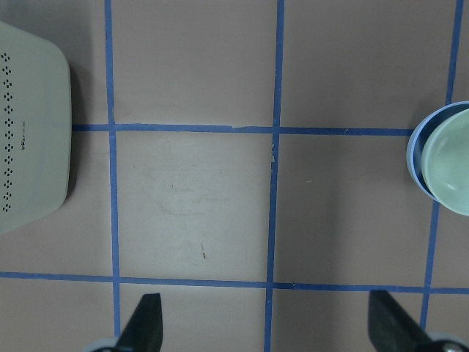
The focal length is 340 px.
- in-plane offset from the gripper axis to the green bowl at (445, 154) (cm; count right and up as positive): [28.4, 5.6]
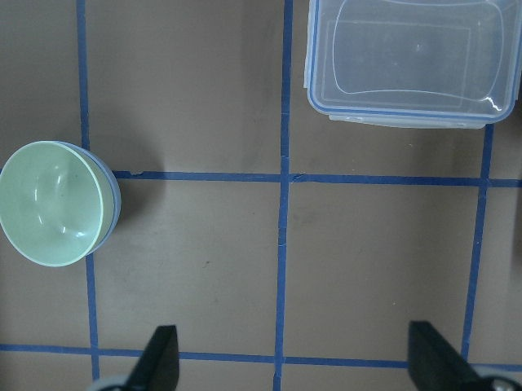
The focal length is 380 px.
- in-plane offset from the gripper axis to the green bowl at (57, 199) (cm; use signs: + is right and up): [-26.8, 2.5]
